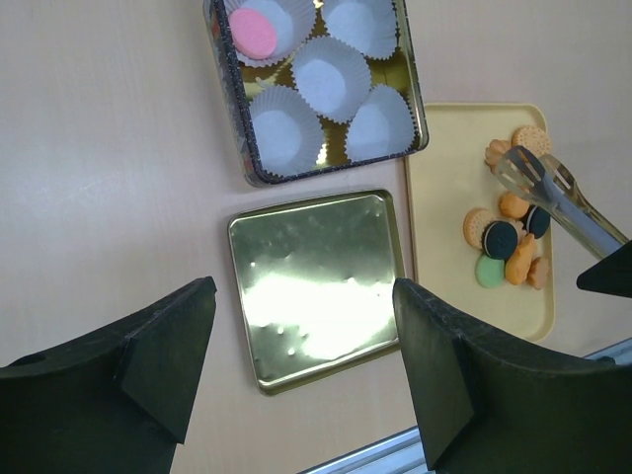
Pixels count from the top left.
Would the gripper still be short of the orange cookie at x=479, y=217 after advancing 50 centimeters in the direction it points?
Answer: No
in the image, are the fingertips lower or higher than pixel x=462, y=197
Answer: The fingertips are lower in the image.
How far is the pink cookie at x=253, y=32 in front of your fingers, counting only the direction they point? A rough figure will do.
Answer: Roughly 26 centimeters ahead of the tips.
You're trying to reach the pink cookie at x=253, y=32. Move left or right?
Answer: Left, judging by the image.
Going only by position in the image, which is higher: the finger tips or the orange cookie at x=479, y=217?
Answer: The orange cookie at x=479, y=217 is higher in the image.
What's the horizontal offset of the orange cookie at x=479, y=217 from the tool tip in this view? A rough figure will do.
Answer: 19 centimeters to the right, roughly.
